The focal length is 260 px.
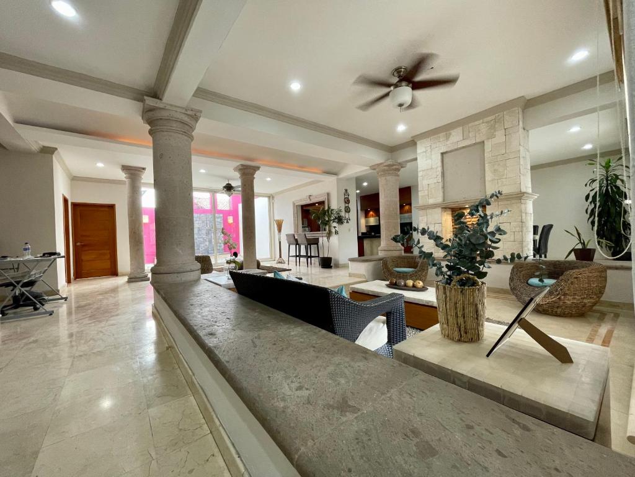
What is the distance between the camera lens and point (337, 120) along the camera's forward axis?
4.36 meters

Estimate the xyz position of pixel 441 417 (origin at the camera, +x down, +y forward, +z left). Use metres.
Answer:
(0.41, 0.59, -0.28)

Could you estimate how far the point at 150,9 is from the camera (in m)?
2.01

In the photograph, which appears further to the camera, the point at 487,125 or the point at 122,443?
the point at 487,125

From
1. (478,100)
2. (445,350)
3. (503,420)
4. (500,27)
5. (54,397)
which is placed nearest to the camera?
(503,420)

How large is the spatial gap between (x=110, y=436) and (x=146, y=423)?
145 mm

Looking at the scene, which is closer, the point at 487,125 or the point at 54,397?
the point at 54,397

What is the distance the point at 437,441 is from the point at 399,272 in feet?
13.9

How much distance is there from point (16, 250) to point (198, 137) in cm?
382

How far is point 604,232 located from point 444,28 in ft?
14.2

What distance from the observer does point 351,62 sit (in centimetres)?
289

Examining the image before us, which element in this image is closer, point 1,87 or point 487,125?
point 1,87

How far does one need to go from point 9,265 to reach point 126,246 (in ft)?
9.42

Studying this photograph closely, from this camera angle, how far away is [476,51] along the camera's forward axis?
280cm

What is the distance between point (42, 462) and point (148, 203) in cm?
930

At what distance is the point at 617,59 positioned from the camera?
1553 millimetres

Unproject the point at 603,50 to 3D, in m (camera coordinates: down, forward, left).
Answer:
(-2.09, 2.87, -3.18)

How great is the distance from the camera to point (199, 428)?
130 cm

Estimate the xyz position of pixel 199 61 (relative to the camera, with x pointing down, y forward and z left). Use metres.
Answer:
(-1.59, 2.32, 1.06)

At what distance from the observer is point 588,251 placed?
3570mm

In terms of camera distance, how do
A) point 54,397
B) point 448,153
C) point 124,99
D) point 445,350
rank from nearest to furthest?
point 445,350 → point 54,397 → point 124,99 → point 448,153

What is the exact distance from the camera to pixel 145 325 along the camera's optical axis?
2848mm

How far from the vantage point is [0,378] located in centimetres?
180
